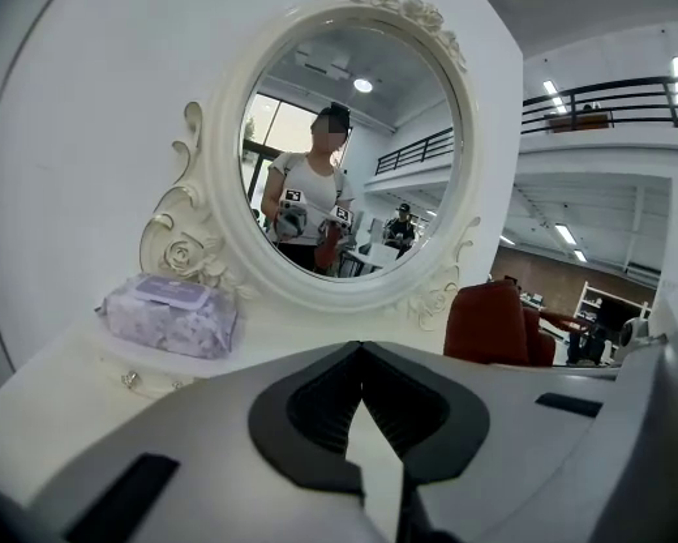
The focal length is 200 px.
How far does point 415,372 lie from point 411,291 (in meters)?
0.34

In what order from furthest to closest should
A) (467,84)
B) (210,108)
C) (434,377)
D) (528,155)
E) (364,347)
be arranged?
(528,155) → (467,84) → (210,108) → (364,347) → (434,377)

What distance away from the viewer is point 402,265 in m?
0.39

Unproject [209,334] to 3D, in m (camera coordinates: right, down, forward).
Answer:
(-0.152, 0.077, 0.211)

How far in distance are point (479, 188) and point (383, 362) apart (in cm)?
45.6

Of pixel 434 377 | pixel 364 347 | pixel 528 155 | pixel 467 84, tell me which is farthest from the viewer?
pixel 528 155

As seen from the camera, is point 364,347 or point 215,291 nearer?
point 364,347

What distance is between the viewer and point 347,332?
1.244 ft

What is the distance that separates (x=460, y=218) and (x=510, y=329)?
1.089 ft

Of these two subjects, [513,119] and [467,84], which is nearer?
[467,84]

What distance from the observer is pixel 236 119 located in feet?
0.72

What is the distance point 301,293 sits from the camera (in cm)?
32.7

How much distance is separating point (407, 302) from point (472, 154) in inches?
14.13

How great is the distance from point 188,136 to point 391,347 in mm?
357

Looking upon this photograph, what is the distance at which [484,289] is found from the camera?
0.413ft

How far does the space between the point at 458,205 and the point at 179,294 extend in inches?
19.98

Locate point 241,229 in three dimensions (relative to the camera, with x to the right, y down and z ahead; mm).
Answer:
(-142, -59, 269)

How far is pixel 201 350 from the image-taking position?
213 mm

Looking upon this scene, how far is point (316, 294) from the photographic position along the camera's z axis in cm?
33.6

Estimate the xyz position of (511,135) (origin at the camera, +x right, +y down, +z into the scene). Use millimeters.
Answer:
(539, -417, 390)

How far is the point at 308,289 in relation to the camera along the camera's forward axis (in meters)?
0.33

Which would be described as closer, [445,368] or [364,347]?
[445,368]

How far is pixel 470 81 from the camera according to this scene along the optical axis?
0.855 feet
